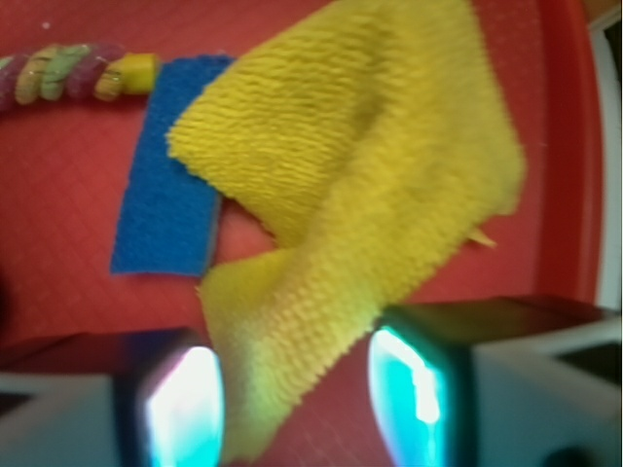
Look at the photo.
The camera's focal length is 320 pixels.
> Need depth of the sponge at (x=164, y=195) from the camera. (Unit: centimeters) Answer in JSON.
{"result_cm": 9.8}
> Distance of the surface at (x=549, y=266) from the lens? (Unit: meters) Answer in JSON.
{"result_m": 0.116}
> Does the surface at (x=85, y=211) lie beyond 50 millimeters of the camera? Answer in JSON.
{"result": true}
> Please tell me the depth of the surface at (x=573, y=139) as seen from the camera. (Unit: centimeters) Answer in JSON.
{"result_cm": 11.2}
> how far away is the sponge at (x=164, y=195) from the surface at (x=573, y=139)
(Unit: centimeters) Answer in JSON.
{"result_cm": 14.8}
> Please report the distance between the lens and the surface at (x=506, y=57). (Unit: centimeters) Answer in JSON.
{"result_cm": 12.4}
